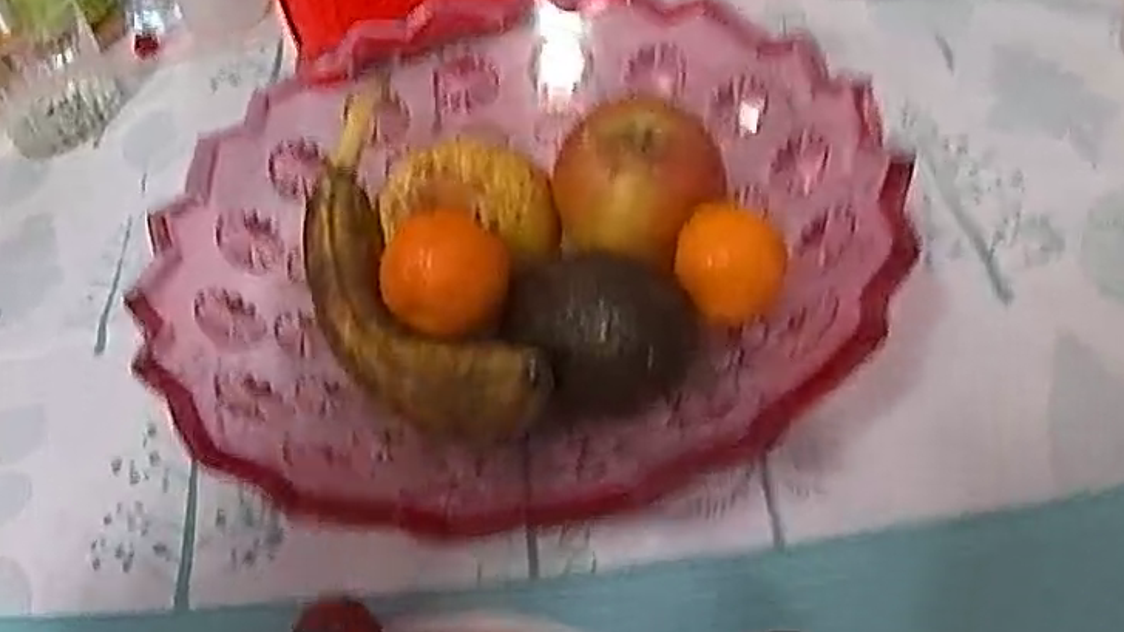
Q: Panning a tight window horizontally from the smaller orange at (442, 274) toward the avocado: is that a pan to the right or left?
A: right
Q: If the avocado stays put and the smaller orange at (442, 274) is nudged so they touch, which way is the smaller orange at (442, 274) nudged, left or right, as the camera sees it?
A: right
